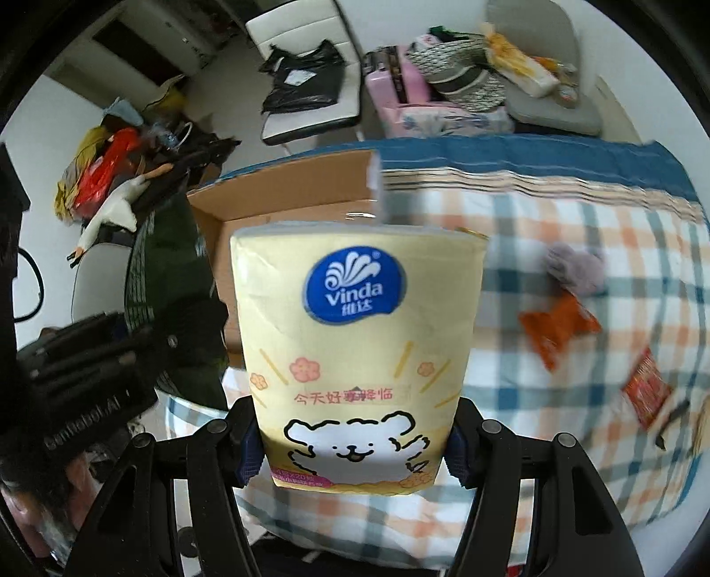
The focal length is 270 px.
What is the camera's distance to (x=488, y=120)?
0.71m

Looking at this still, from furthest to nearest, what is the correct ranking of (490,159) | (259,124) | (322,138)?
(259,124) > (322,138) > (490,159)

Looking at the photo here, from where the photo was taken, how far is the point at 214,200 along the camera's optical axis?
14.41 inches

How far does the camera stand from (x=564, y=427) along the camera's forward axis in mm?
229

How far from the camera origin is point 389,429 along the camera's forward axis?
75mm

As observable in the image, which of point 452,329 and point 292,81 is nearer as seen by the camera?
point 452,329

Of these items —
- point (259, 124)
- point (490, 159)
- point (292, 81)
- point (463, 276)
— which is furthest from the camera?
point (259, 124)

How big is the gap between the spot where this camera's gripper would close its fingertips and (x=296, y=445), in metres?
0.06

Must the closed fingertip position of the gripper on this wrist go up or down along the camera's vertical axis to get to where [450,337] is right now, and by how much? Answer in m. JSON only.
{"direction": "up", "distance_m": 0.028}

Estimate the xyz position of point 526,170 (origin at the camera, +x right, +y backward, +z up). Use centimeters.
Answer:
(24.0, -29.0, 18.2)

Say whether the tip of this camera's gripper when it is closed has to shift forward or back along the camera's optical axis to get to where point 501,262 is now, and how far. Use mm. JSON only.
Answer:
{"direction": "forward", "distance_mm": 157}

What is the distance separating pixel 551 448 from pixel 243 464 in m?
0.09

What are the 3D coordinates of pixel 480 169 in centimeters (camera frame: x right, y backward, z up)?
(17.4, -31.4, 18.1)

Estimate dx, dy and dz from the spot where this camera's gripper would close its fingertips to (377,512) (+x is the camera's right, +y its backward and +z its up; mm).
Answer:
(30, -141, -229)

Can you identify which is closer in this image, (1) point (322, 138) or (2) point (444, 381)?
(2) point (444, 381)

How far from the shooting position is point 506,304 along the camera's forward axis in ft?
0.91

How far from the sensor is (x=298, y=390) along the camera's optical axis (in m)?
0.07

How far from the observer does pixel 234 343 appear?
36.3 centimetres

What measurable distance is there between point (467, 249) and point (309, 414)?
0.202ft

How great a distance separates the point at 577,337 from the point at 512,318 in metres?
0.09

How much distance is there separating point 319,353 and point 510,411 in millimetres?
283

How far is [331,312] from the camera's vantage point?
0.07 meters

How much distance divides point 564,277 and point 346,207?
0.30m

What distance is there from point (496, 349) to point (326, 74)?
1121 millimetres

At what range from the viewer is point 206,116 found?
186.5 cm

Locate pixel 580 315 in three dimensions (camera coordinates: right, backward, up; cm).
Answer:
(26.3, -23.6, -1.5)

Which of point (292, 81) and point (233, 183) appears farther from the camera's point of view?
point (292, 81)
